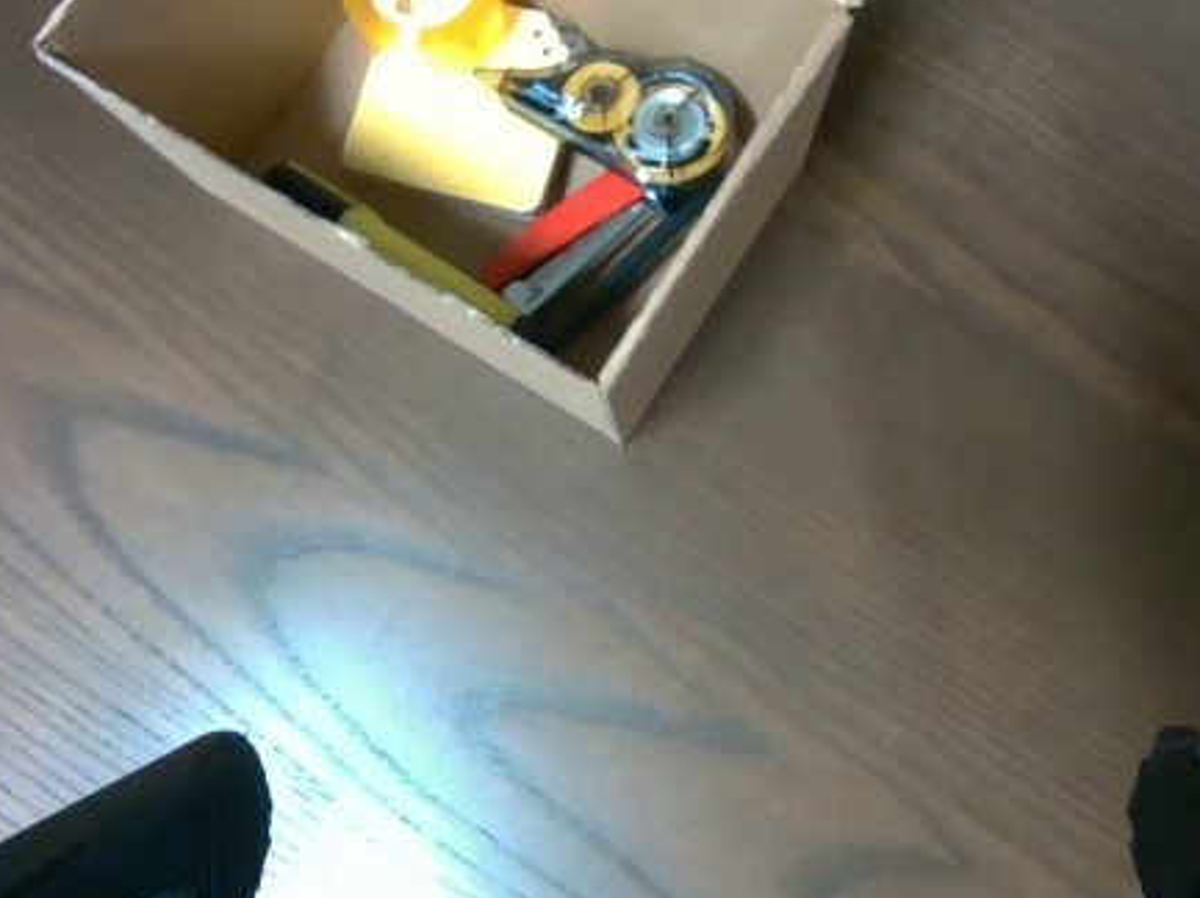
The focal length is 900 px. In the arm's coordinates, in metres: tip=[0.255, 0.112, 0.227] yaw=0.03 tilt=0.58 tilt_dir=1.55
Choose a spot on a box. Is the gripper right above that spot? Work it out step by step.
Box: pixel (214, 59)
Spot straight below the gripper: (672, 667)
Gap right in the image ≈ -0.157 m
Gap up in the image ≈ 0.203 m
Image right, in the arm's axes = (cos(yaw), sin(yaw)) = (cos(0.03), sin(0.03)) = (1.000, 0.030)
Image up, in the arm's axes = (-sin(yaw), cos(yaw)) = (-0.030, 1.000)
Move = gap right · image right + gap up · image up = -0.157 · (1.000, 0.030) + 0.203 · (-0.030, 1.000) = (-0.163, 0.198) m
Target = tip + move = (0.255, 0.112) + (-0.163, 0.198) = (0.092, 0.310) m
Length of the move = √((-0.163)² + 0.198²) = 0.256 m
Lined up (within 0.02 m)? 0.256 ≥ 0.02, so no
